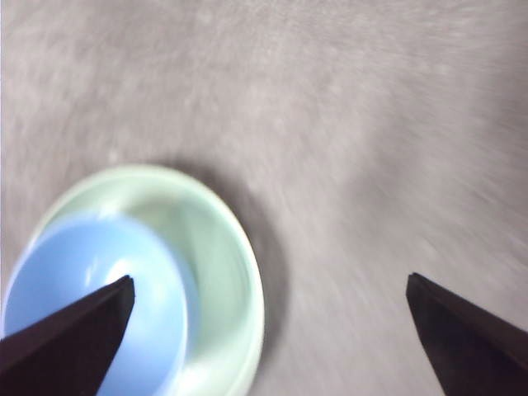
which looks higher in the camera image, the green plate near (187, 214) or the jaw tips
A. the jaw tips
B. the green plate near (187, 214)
B
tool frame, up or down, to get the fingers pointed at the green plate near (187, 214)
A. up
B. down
B
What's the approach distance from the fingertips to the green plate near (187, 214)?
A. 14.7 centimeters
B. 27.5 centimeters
A
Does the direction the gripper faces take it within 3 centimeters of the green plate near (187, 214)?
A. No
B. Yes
A
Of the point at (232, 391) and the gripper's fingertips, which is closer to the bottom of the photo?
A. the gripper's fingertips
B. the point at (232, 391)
B
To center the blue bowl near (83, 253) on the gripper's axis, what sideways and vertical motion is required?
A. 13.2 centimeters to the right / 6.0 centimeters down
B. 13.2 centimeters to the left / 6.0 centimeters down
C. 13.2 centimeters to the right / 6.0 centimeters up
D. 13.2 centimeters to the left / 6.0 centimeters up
B
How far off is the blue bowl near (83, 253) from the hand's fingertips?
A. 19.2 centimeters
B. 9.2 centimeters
A
